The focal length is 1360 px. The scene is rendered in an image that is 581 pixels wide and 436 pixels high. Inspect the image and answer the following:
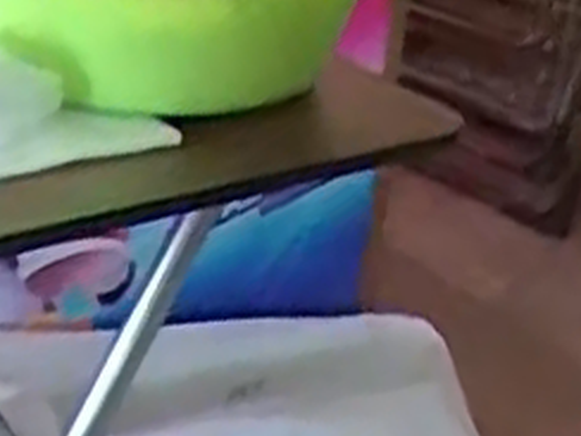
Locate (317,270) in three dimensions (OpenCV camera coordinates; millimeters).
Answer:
(35, 67, 1749)

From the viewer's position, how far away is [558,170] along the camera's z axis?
8.105 feet

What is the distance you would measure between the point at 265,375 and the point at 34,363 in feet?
1.05

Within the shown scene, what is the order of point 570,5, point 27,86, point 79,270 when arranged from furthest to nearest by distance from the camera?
point 570,5, point 79,270, point 27,86

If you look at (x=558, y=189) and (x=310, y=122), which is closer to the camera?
(x=310, y=122)

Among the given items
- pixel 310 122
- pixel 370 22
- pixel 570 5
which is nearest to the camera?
pixel 310 122

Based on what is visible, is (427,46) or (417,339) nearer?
(417,339)

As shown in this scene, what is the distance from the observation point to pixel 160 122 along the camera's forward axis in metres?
0.88

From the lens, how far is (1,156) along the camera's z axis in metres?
0.81

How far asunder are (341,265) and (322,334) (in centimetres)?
13.3

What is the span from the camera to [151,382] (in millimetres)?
1586

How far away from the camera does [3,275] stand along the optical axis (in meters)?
1.45

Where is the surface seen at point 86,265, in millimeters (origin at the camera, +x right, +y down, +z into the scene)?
(-228, 54, 1508)

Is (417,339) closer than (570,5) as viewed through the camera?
Yes

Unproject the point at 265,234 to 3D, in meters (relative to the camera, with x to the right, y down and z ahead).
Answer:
(-0.031, 0.020, 1.658)

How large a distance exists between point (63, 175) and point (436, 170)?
5.297 feet

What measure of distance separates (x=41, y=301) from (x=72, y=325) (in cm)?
5.4

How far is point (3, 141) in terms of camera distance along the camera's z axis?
813mm

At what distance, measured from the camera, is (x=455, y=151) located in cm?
243.7

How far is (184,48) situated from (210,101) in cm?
7.0

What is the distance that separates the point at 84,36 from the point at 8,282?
2.245 ft

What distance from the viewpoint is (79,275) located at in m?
1.50

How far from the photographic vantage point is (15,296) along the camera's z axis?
1465mm
